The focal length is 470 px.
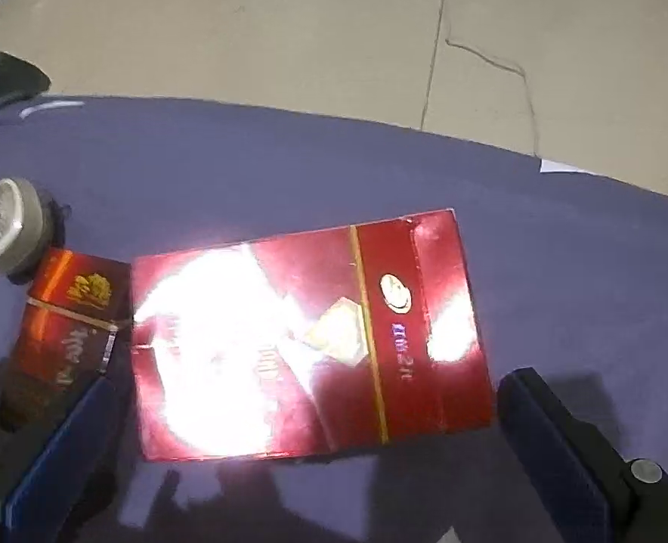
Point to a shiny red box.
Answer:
(308, 335)

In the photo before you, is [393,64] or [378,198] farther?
[393,64]

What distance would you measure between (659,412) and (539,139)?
82.5 cm

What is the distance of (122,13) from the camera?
3.658 ft

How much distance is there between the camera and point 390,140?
23.6 cm

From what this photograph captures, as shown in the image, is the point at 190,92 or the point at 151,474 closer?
the point at 151,474

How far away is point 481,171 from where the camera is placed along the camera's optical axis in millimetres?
222

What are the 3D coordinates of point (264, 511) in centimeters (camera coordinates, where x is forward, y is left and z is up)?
(17.5, 2.7, -9.8)

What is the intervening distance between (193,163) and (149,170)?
0.088 ft

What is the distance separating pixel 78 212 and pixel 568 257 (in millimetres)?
257

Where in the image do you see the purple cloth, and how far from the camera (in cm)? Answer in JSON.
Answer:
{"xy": [641, 297], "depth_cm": 18.8}

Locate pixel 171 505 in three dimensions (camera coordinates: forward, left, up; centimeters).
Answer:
(17.8, 6.8, -10.1)

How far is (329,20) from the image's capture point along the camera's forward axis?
1.034 meters

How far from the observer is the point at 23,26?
116.5cm

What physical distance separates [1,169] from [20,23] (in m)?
1.419

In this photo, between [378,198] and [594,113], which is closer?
[378,198]

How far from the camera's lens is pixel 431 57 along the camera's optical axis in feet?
3.186

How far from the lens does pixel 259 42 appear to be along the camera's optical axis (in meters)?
1.019

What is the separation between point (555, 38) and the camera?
3.233 ft
